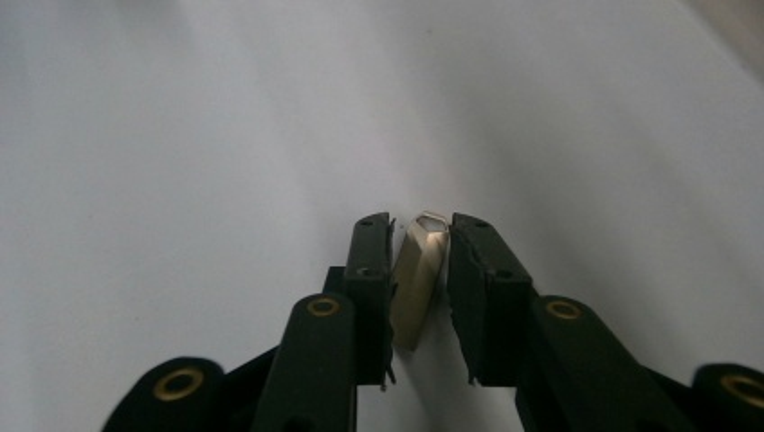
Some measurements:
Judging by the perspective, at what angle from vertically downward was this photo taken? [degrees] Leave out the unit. 19
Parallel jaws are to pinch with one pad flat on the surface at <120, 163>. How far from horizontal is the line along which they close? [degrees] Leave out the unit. 90
